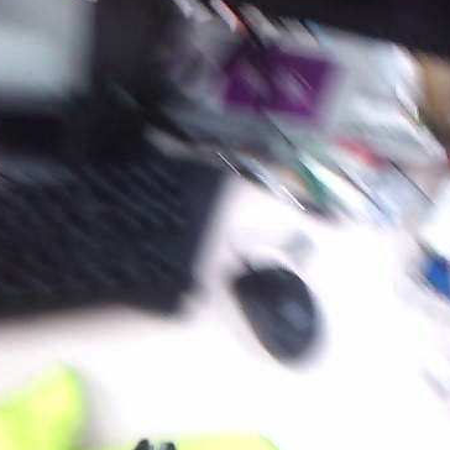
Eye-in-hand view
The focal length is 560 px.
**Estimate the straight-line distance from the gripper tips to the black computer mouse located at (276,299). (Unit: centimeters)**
37.5 centimeters

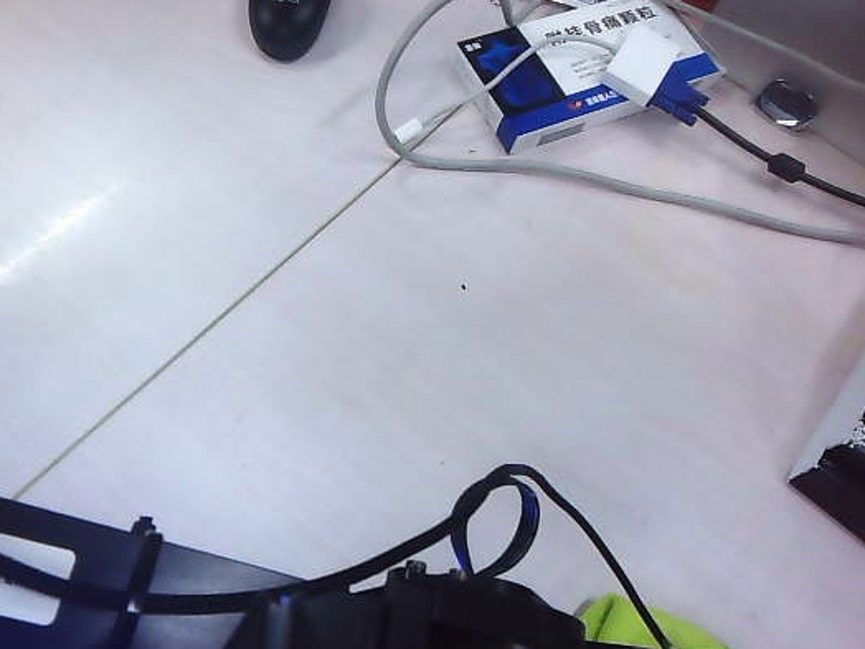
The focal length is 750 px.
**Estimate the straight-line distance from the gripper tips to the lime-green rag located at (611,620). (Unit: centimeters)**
35.2 centimeters

